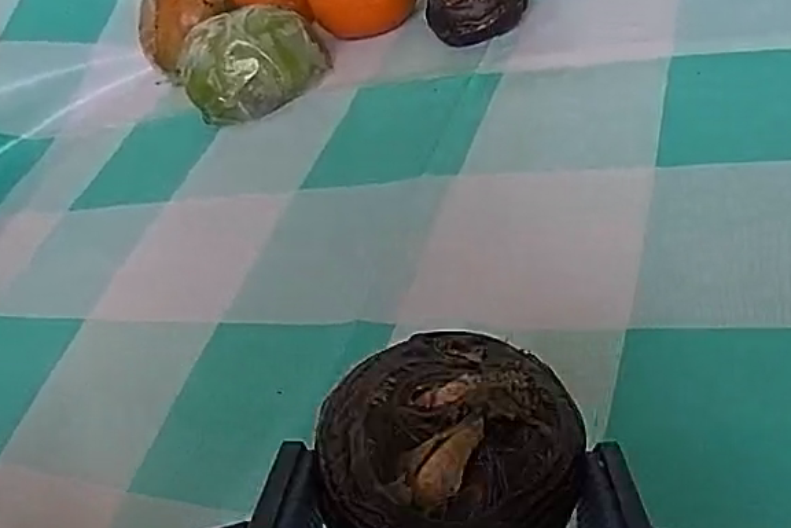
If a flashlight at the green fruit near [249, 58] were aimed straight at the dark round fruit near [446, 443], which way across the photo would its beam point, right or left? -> right
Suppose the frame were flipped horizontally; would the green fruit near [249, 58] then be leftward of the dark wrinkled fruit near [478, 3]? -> no
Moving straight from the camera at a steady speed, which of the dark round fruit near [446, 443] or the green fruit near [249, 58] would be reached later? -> the green fruit
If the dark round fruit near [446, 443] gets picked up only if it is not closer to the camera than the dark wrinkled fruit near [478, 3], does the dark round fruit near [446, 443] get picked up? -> no
